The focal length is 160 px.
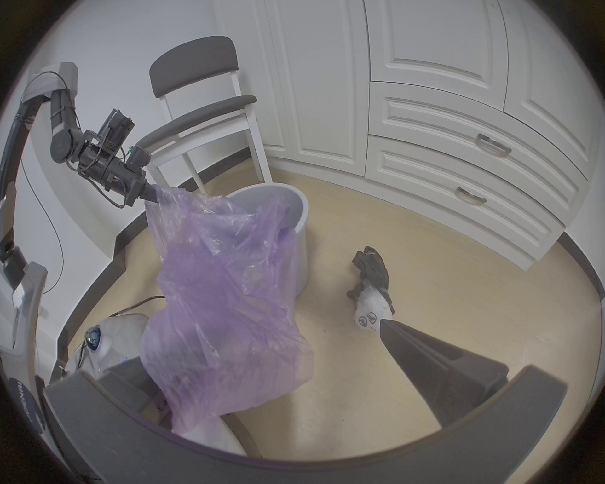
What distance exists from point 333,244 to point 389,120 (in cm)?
45.4

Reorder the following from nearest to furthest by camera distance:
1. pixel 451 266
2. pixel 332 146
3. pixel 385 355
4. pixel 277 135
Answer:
pixel 385 355 < pixel 451 266 < pixel 332 146 < pixel 277 135

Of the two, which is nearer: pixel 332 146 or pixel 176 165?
pixel 332 146

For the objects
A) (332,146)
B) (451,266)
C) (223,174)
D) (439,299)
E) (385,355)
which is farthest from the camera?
(223,174)

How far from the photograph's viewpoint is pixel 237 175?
101.2cm

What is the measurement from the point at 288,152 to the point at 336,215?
1.551 feet

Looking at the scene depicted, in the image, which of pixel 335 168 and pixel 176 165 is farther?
pixel 176 165

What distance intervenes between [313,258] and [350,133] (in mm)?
485

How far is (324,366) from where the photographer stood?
0.30 meters

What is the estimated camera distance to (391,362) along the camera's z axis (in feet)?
0.93

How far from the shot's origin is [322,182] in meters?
0.79

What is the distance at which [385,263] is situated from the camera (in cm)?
45.4

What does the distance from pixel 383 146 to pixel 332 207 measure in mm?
302

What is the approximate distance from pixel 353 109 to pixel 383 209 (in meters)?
0.39

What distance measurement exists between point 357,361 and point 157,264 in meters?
0.84

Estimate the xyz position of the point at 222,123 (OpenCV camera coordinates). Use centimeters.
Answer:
(-22.4, -33.8, 36.7)

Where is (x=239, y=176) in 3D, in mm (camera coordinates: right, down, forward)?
(-417, -437, 994)

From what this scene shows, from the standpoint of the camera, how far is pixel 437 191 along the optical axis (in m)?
0.45

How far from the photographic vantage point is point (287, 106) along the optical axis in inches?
23.60

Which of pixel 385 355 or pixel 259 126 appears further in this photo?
pixel 259 126

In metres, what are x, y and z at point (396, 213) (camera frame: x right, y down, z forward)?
(0.374, -0.118, 0.586)

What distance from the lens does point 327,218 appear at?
615 mm

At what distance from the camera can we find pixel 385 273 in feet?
1.14
